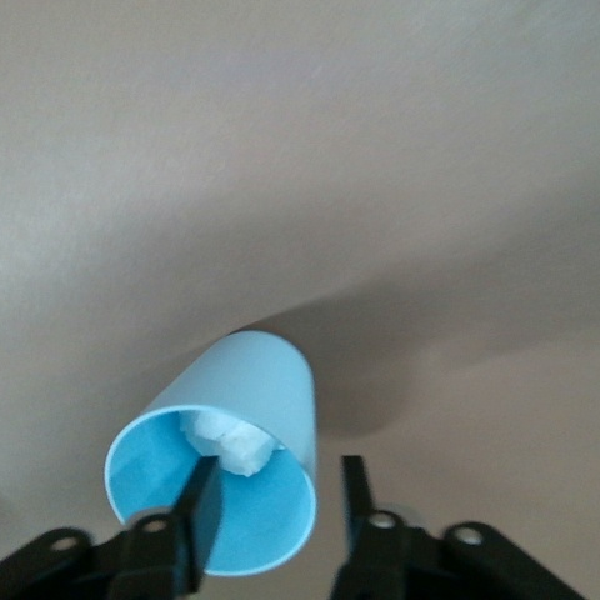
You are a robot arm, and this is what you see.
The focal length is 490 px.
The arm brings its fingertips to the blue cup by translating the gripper 12 mm left, 31 mm up and 14 mm forward.
